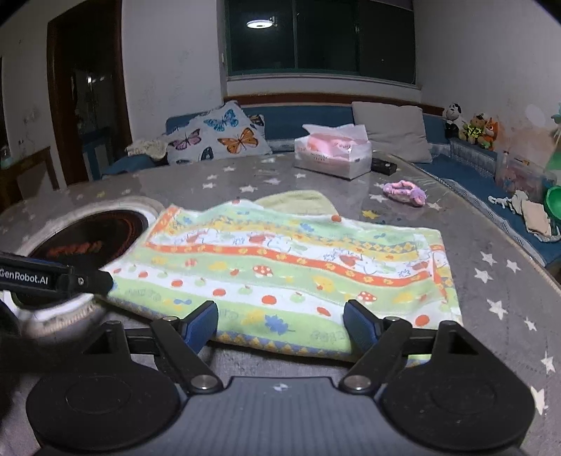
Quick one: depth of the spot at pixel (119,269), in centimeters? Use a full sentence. Along the camera's viewing axis, the spot at pixel (119,269) is 19.6 centimeters out.
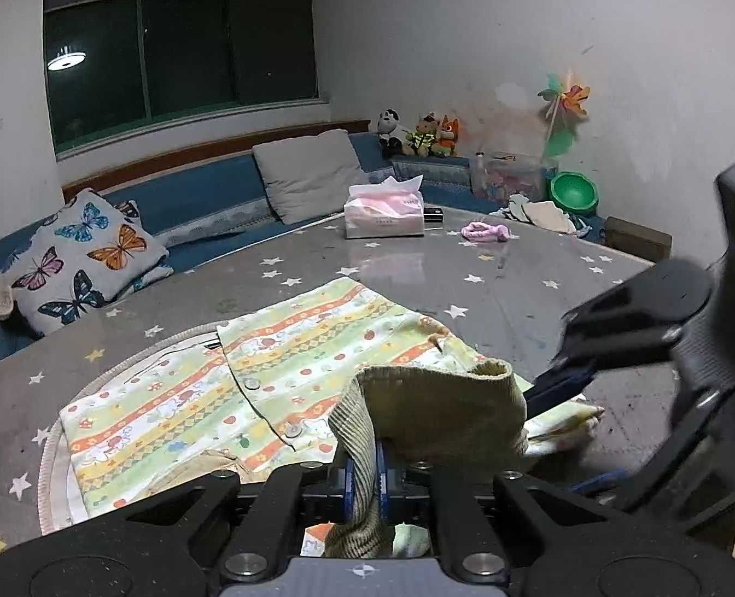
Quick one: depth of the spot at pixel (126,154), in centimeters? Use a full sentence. Along the camera's viewing axis, the spot at pixel (126,154) is 196.9 centimeters out.
